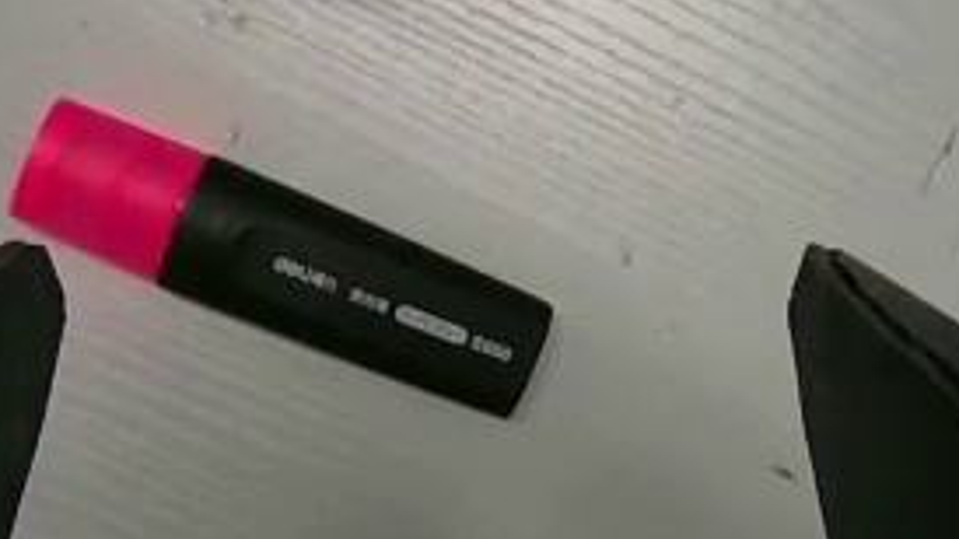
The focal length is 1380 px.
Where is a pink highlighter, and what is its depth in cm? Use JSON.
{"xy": [281, 260], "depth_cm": 25.9}
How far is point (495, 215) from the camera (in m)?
0.274
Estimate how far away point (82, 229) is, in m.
0.261
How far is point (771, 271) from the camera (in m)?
0.272
